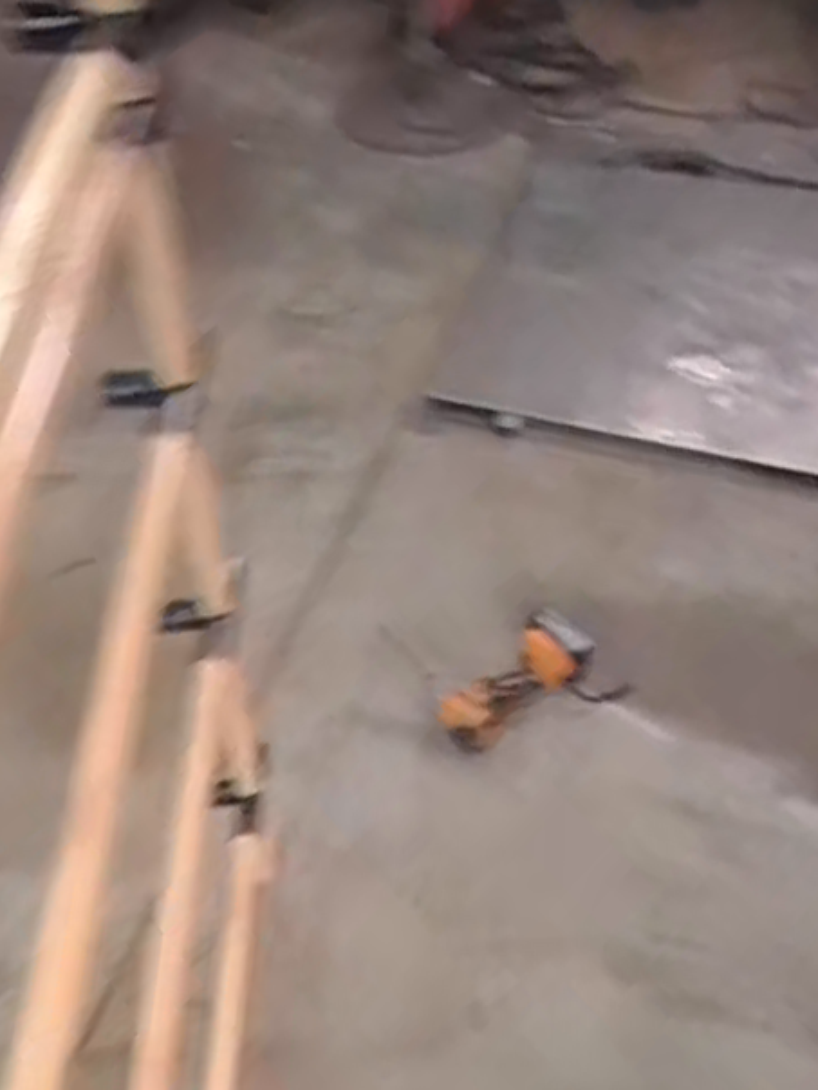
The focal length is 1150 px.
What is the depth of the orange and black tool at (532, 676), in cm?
169.4
